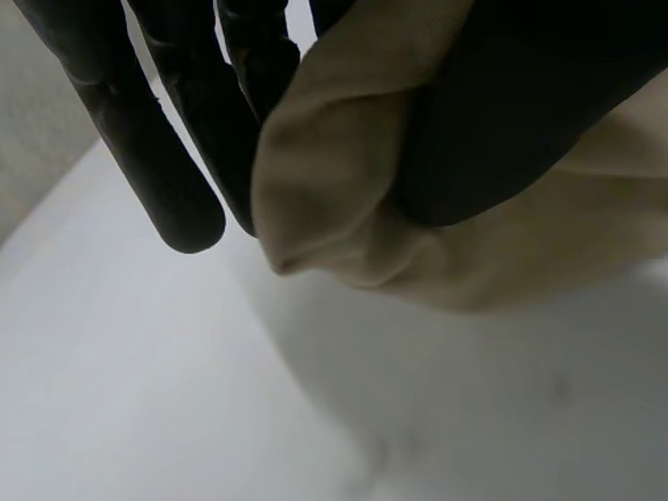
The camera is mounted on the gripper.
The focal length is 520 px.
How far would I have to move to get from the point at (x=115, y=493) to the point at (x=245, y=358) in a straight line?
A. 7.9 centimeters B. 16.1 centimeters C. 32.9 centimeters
A.
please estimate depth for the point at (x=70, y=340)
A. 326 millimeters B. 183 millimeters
A.
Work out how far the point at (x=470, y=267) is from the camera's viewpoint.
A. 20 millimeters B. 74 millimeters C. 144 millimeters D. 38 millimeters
C.
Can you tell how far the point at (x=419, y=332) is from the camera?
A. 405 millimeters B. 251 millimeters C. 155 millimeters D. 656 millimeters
C.
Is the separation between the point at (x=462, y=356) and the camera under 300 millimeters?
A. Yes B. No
A.
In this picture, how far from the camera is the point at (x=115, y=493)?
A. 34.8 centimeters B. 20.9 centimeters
B.
